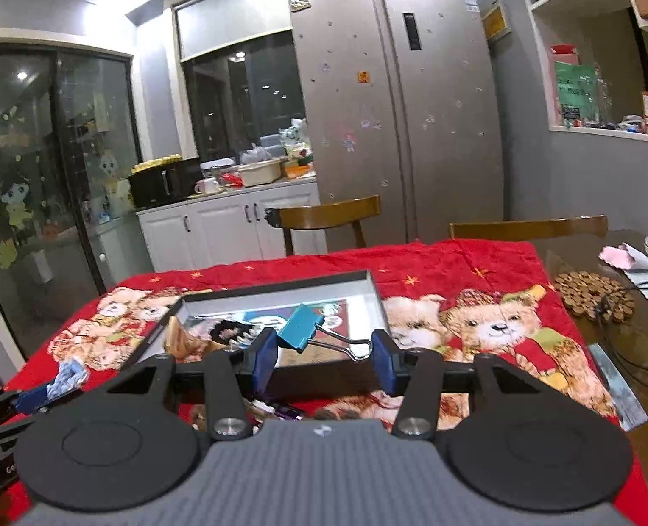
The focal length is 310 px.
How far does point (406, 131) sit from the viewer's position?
51.66 inches

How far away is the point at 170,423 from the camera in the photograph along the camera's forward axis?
0.053m

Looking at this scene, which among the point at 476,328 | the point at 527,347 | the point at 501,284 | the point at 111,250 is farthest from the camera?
the point at 111,250

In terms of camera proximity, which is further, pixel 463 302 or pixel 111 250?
pixel 111 250

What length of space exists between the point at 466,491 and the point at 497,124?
160.9cm

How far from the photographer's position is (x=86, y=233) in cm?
160.6

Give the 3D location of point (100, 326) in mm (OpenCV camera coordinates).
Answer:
(-446, 128, 509)

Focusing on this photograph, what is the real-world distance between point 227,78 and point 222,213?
1.099 m

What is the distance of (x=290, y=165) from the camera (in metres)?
1.970

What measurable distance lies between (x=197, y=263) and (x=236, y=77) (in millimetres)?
1423

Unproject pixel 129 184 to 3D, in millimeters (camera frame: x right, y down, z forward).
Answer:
(-1499, -599, 2056)

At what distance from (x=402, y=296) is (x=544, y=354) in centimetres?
22.8

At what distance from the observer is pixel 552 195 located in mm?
1021

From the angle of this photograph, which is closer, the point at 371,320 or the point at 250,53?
the point at 371,320

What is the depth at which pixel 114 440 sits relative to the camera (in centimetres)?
4.4

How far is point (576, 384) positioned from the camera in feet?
0.731

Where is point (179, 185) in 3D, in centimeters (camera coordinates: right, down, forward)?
(-96.5, -51.5, 191.8)

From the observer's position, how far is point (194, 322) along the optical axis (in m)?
0.472

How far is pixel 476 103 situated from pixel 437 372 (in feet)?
5.027

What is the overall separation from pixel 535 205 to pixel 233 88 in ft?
7.046

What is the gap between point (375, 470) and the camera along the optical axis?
4.5 cm

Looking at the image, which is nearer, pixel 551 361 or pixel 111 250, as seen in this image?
pixel 551 361

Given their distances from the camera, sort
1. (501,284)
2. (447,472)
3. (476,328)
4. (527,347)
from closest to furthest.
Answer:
(447,472), (527,347), (476,328), (501,284)
